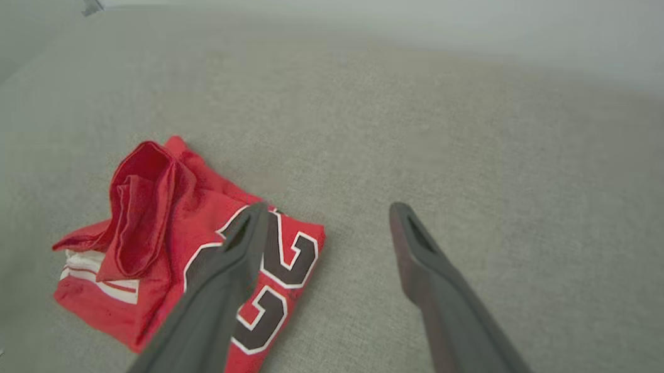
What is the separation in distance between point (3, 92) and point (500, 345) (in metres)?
0.737

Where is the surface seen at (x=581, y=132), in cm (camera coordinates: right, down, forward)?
(23.8, -5.1, 29.1)

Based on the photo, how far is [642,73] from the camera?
419 mm

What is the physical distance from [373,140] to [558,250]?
7.04 inches

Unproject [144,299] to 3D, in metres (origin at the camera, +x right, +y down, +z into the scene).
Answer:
(-0.142, 0.085, 0.224)

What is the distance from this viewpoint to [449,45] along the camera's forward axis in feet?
1.705

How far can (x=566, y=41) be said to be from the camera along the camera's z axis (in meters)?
0.435

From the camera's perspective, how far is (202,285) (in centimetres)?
7.2

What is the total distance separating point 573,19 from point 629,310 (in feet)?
1.284

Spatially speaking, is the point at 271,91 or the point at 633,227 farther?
the point at 271,91

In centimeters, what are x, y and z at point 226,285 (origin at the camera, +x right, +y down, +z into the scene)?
(-2.6, 2.4, 7.4)

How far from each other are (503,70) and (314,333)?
34.4 centimetres

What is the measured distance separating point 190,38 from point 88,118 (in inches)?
7.39

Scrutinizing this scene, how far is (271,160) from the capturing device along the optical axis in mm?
308

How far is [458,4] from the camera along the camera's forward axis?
1.527 ft

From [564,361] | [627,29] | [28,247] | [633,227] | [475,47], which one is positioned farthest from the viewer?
[475,47]

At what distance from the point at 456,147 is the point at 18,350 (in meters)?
0.453

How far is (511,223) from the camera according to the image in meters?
0.249

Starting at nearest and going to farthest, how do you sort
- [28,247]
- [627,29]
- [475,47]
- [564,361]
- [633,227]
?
[564,361]
[633,227]
[28,247]
[627,29]
[475,47]

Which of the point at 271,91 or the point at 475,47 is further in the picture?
the point at 475,47

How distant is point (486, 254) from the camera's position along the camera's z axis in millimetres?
238

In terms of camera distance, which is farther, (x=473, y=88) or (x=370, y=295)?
(x=473, y=88)

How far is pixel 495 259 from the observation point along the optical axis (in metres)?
0.236
